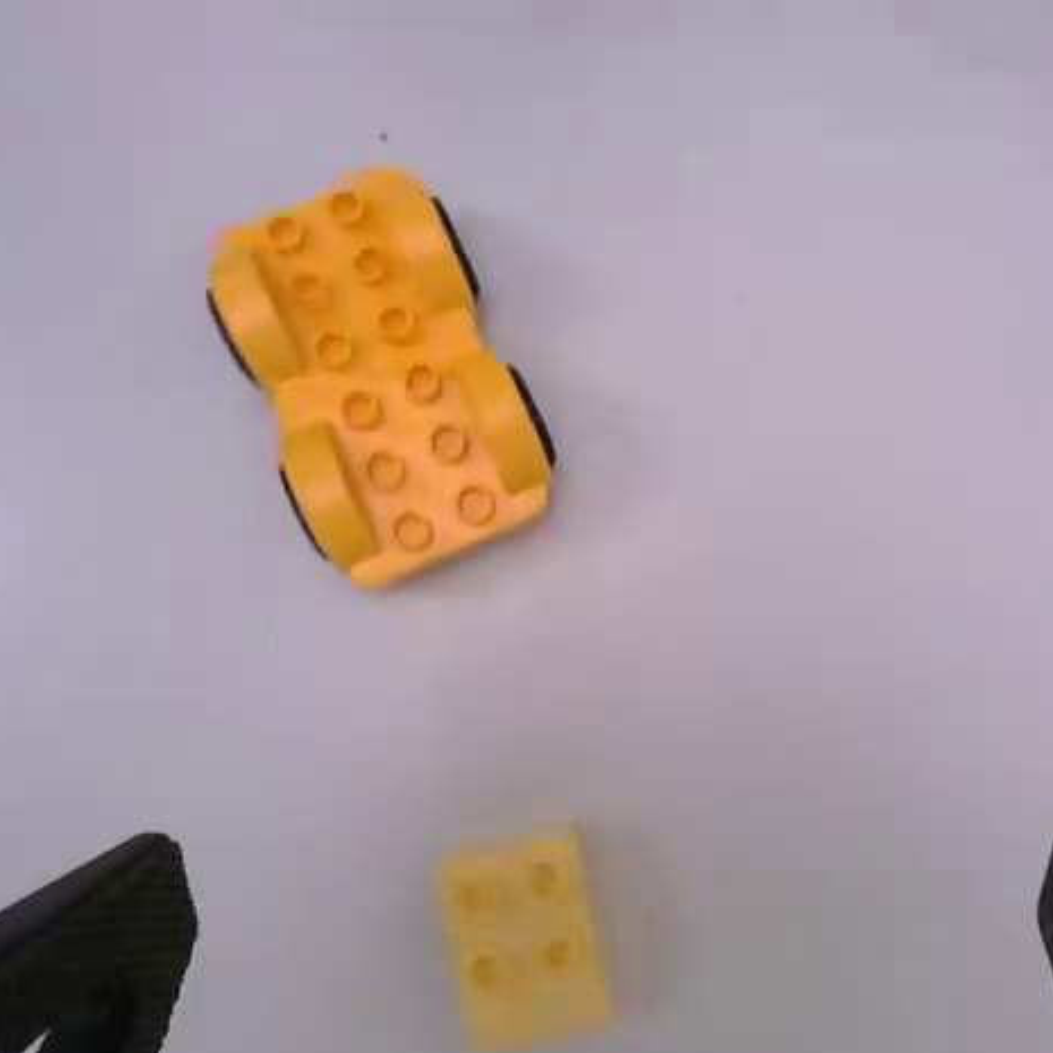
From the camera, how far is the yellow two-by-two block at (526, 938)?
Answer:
I'd estimate 0.19 m.
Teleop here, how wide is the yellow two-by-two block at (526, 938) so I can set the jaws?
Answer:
It measures about 0.03 m.
